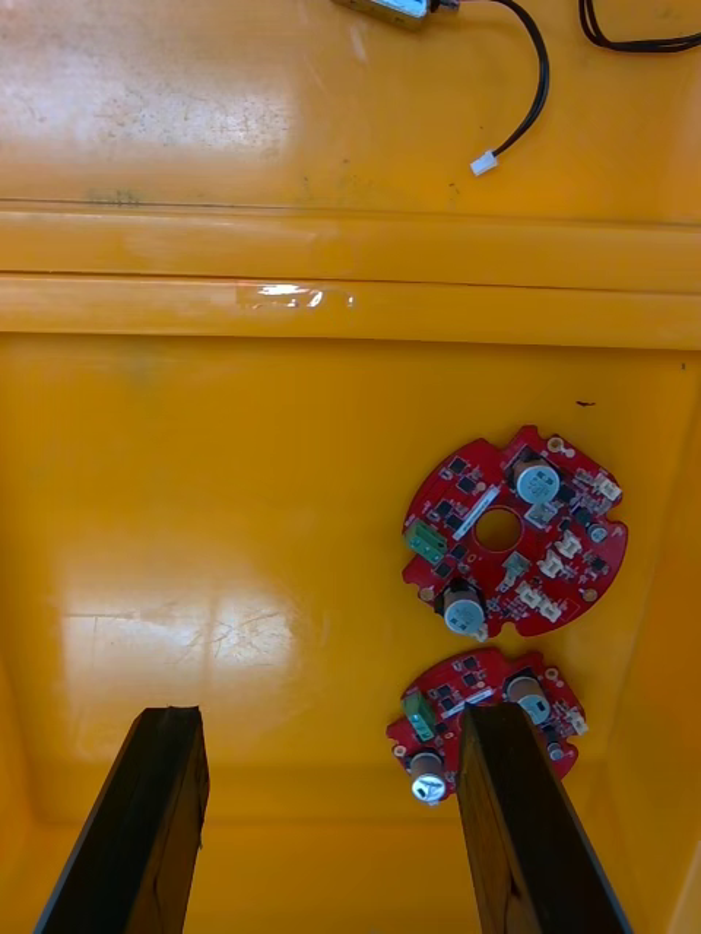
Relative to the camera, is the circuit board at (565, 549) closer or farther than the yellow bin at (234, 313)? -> Farther
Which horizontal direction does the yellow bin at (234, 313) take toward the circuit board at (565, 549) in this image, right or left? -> Right
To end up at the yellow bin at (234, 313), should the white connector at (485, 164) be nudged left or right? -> Left
